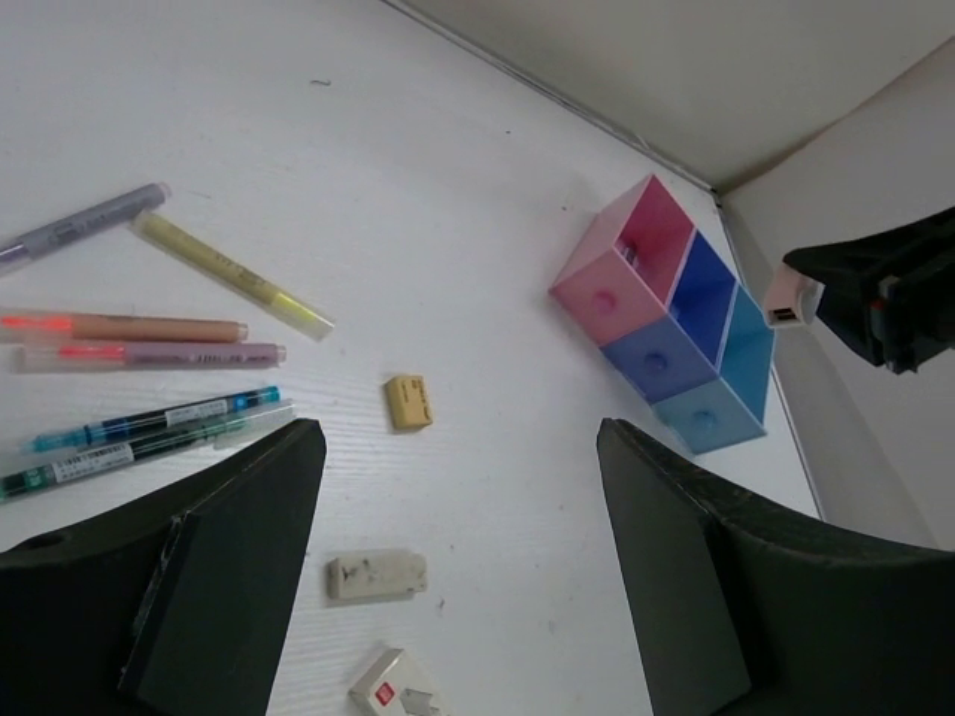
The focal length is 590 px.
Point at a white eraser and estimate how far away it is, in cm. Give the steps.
Position in the image: (382, 573)
Endpoints: (328, 578), (426, 570)
Size in the image = √((426 - 328)² + (578 - 570)²) = 98 px
Real size ≈ 5.6 cm
Depth = focal length · real size / size in the image = 590 · 5.6 / 98 = 33.7 cm
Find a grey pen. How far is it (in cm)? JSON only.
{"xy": [108, 215], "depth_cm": 29.6}
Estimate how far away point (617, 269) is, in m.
0.478
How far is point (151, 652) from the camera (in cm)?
7.2
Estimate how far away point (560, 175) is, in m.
0.611
